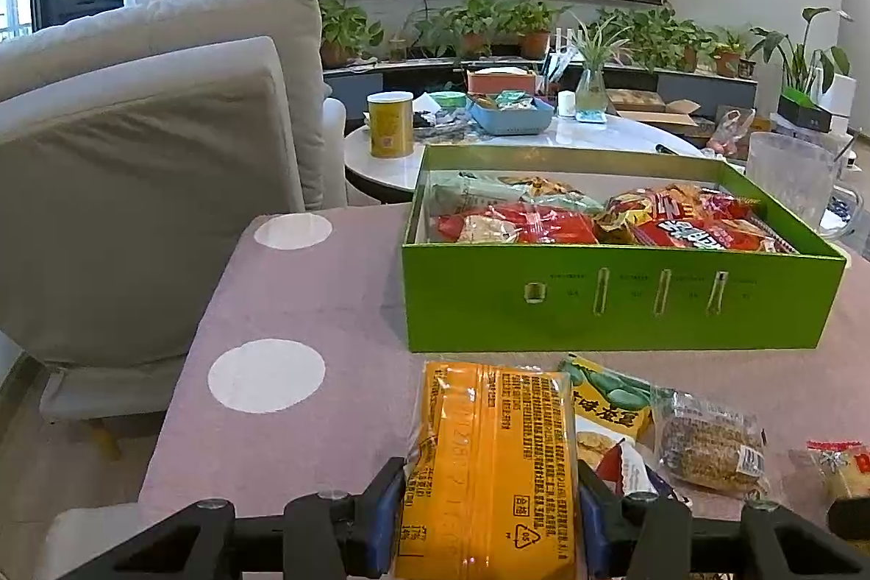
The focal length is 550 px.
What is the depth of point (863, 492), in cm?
20.4
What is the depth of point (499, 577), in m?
0.114
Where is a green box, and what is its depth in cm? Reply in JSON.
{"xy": [619, 306], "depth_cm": 31.9}
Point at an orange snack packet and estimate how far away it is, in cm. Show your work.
Position in the image: (493, 476)
Opposite edges: (406, 471), (575, 478)
Size in the image = √((575 − 406)² + (478 − 471)²) = 169 px
True size ≈ 4.1 cm
Depth = focal length × true size ÷ size in the image = 550 × 4.1 ÷ 169 = 13.3 cm
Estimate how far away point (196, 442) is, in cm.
26.4
